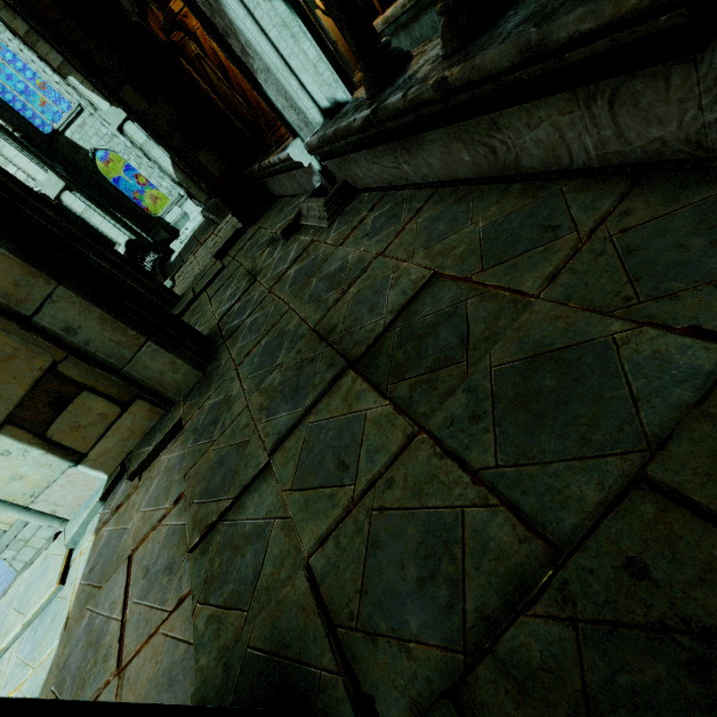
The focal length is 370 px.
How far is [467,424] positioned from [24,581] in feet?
17.9

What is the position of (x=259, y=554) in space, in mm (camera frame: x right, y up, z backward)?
(-523, -1037, -1924)

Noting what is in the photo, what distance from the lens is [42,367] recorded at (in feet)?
11.8

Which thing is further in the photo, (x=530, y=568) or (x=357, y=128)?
(x=357, y=128)

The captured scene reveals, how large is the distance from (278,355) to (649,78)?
107 inches

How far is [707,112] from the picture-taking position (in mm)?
1347

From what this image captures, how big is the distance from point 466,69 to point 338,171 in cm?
302

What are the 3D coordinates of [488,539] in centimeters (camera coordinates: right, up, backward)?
(44, -61, -123)

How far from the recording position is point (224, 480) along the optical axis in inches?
99.3

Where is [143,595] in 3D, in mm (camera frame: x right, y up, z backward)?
(-1494, -1644, -2515)

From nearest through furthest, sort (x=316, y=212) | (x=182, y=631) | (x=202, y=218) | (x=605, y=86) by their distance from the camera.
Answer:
(x=605, y=86), (x=182, y=631), (x=316, y=212), (x=202, y=218)

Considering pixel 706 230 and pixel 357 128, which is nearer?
pixel 706 230

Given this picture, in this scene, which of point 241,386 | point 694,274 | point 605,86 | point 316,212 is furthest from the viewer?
point 316,212

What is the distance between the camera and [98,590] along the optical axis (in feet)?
9.62

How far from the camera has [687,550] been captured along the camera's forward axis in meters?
0.89

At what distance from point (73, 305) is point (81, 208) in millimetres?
18048

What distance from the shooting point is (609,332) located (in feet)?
4.44

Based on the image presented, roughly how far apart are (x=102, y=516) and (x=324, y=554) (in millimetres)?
3444

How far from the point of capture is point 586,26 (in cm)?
127

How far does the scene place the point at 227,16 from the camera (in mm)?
3402

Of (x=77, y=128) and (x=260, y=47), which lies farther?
(x=77, y=128)

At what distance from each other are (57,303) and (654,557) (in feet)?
14.4

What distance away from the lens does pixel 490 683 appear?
3.21ft
